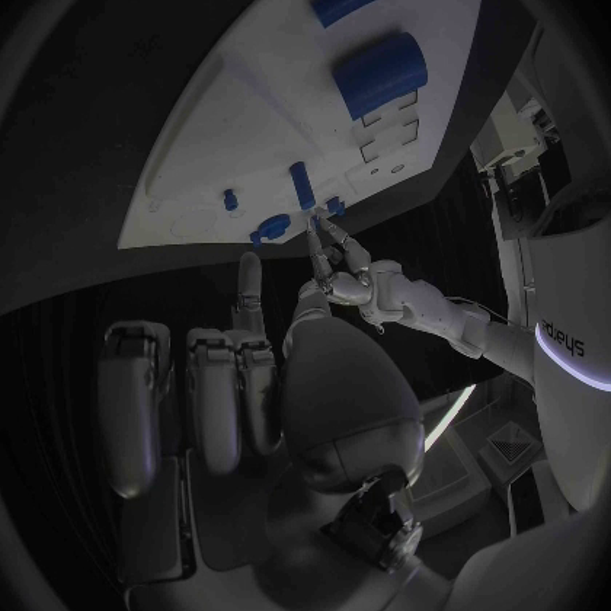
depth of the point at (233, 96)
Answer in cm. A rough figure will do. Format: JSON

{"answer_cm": 8}

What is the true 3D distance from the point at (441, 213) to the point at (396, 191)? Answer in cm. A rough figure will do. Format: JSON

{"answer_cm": 107}

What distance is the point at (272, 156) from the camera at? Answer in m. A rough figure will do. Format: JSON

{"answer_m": 0.15}

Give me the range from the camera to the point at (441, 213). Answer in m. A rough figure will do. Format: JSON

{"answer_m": 1.14}

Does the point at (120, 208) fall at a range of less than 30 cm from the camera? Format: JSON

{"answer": true}

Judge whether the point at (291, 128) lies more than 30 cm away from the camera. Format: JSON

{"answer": false}

